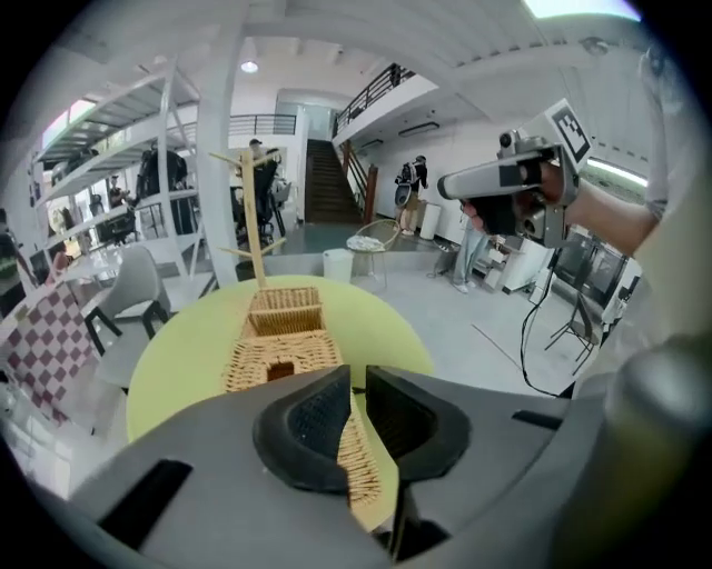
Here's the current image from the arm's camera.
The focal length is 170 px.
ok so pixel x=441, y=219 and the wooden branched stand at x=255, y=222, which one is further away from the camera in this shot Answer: pixel x=441, y=219
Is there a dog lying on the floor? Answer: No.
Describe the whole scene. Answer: A gripper with black fingertips points at a woven basket on a round yellow-green table, with a wooden branched stand just behind it. Around it is a bright, white-walled room with chairs, metal shelving and a dark staircase leading to an upper level. Several people are in the background, and an arm on the right holds up another device with a black-and-white marker attached.
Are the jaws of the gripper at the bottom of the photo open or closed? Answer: Nearly closed, with a small gap.
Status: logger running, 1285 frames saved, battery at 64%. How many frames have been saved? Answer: 1285 frames.
